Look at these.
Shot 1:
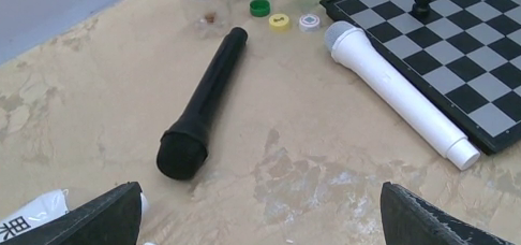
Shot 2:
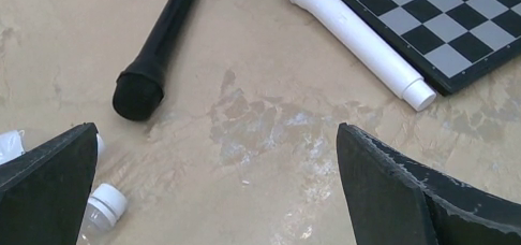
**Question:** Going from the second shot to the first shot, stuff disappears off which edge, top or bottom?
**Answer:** bottom

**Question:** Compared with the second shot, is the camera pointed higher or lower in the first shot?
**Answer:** higher

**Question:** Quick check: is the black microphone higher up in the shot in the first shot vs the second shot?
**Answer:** no

